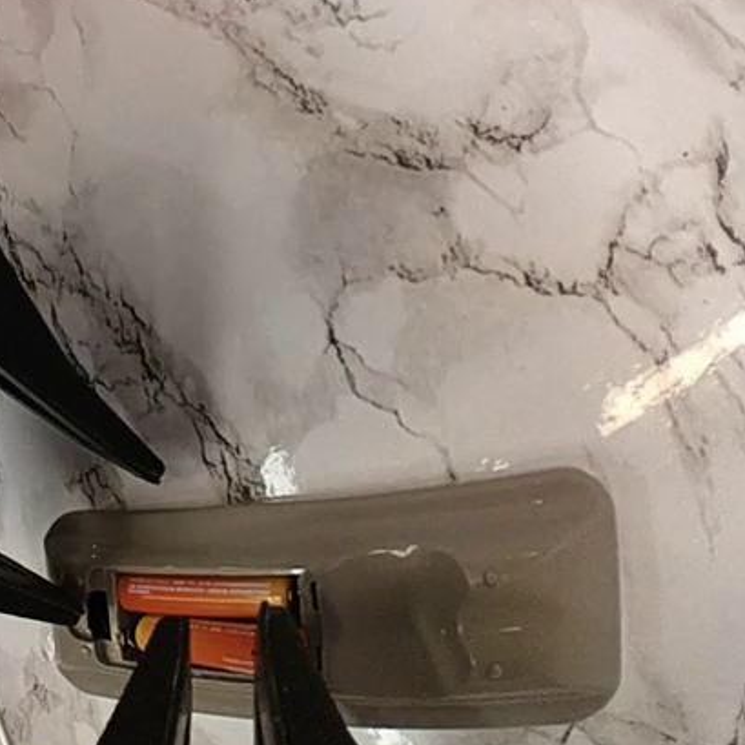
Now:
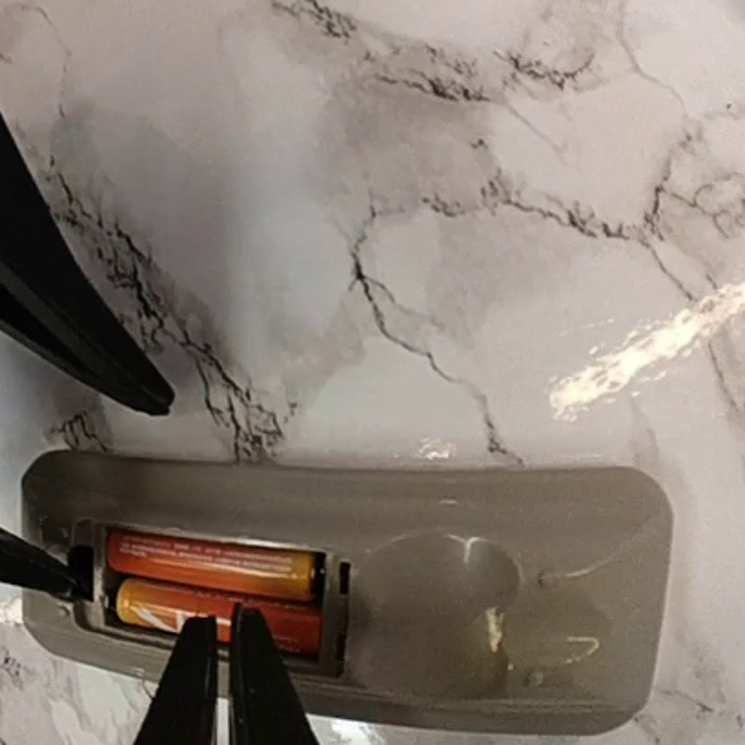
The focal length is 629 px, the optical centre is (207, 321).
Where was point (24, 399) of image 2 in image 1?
[47, 453]
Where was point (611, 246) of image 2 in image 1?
[565, 303]
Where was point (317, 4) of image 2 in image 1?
[293, 81]
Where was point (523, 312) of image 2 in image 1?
[481, 370]
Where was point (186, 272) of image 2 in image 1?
[182, 339]
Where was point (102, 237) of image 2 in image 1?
[110, 308]
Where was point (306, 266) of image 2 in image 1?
[286, 333]
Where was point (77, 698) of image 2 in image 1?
[97, 720]
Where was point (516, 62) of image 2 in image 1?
[475, 129]
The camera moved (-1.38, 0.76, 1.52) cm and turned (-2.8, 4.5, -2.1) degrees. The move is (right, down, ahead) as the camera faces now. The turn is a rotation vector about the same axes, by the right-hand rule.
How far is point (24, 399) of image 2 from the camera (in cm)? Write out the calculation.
Match in image 1: (47, 453)
Lens distortion: small
Corrected for the turn = (47, 453) rotated by (2.8, -4.5, 2.1) degrees = (-9, 417)
Shift in x = -9 - 24 = -33 px
Pixels from centre = -9 - 207 = -216 px
Depth = (focal length × move right - pixels from centre × move ahead) / shift = (629 × (-1.38) - (-216) × 1.52) / (-33) = (-868.02 - (-328.32)) / (-33) = -539.7 / (-33) = 16.4 cm
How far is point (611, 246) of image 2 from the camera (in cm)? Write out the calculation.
Match in image 1: (565, 303)
Lens distortion: too large to triangulate
Estimated depth ≈ 10.3 cm
